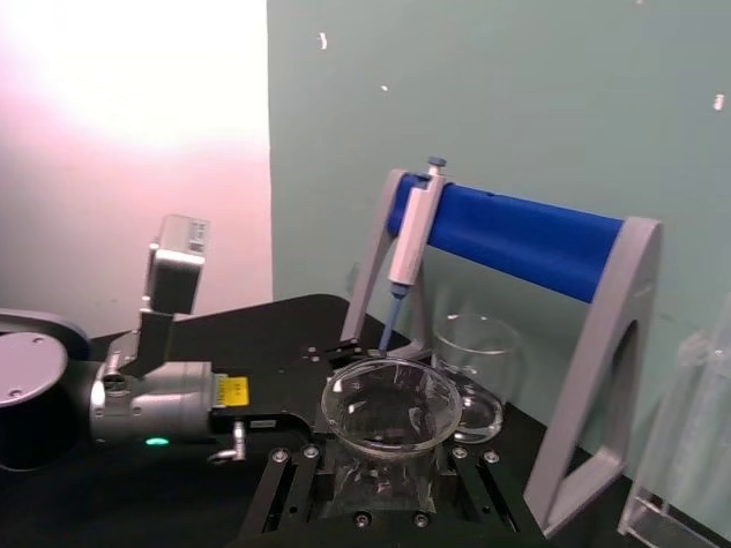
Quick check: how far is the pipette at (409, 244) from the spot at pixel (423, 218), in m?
0.030 meters

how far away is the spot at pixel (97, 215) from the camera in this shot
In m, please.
0.869 meters

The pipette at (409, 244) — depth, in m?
0.482 meters

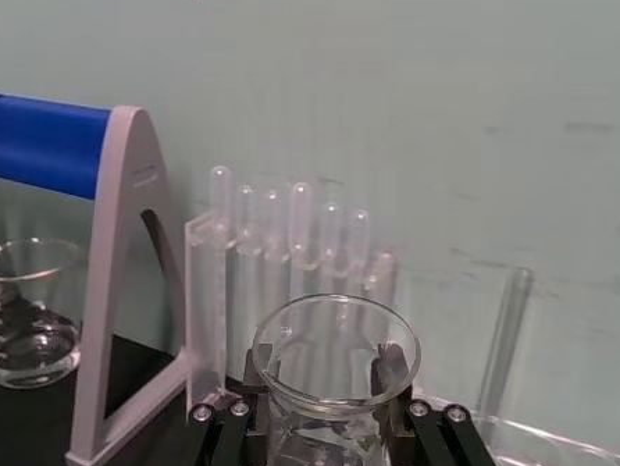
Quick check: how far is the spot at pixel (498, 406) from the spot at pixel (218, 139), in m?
0.314 meters

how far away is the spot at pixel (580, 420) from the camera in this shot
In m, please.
0.413 meters

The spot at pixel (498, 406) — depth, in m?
0.436 meters

